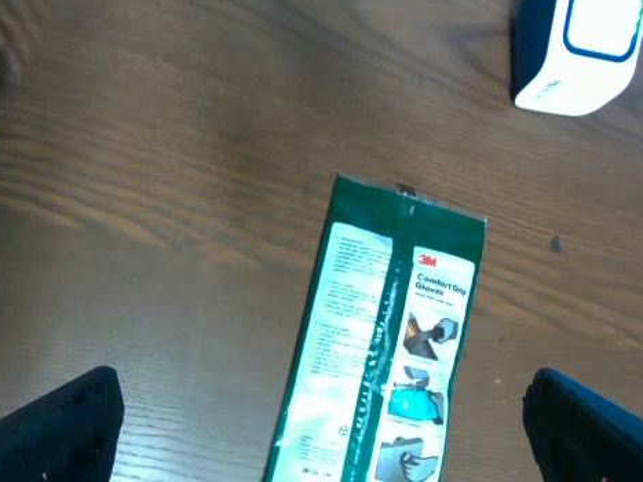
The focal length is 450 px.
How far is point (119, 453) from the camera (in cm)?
31.2
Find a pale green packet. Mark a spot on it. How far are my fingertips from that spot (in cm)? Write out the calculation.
Where the fingertips would meet: pixel (315, 393), depth ≈ 9.5 cm
Pale green packet: pixel (361, 431), depth ≈ 33.8 cm
Forward = object depth - fingertip depth = 33.8 - 9.5 = 24.3 cm
Right of the fingertips ≈ 3.2 cm
Down from the fingertips ≈ 11.6 cm
Total distance = sqrt(forward^2 + right^2 + down^2) = sqrt(24.3^2 + 3.2^2 + 11.6^2) = 27.1 cm
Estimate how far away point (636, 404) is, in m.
0.413
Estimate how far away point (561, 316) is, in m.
0.408
